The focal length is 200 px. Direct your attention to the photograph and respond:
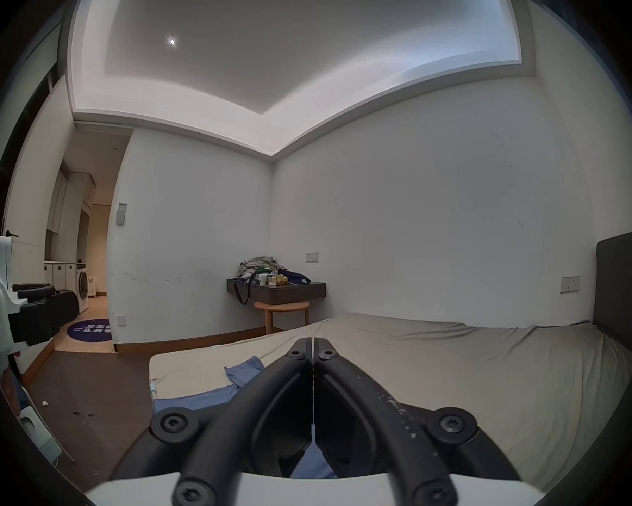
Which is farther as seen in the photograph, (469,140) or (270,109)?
(270,109)

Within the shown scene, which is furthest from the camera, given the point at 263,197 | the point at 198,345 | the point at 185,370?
the point at 263,197

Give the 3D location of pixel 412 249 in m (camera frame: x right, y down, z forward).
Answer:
(0.699, -0.024, 1.343)

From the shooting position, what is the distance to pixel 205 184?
1956 millimetres

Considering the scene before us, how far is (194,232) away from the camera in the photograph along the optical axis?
1865 millimetres

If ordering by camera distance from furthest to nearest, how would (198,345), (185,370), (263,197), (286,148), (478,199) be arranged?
(263,197)
(286,148)
(198,345)
(478,199)
(185,370)

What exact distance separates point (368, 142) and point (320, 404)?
1956mm

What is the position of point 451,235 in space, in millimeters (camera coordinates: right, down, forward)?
(910, -120, 1147)

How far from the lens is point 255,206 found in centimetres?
243.4

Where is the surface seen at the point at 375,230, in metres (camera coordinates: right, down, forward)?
(0.480, -0.181, 1.562)

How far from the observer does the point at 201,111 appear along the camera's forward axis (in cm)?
174.9

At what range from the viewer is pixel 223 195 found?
211.5cm

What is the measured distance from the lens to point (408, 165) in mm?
1369

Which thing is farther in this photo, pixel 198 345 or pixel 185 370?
pixel 198 345

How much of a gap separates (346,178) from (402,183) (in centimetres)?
56.0

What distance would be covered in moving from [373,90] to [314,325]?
7.027ft

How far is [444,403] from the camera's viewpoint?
396mm

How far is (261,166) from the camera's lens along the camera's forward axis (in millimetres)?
2525

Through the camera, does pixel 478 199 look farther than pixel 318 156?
No

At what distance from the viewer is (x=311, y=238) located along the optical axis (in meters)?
2.06

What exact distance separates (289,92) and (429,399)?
2.52 meters

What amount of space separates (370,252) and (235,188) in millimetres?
1755

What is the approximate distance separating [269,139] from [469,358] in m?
2.98
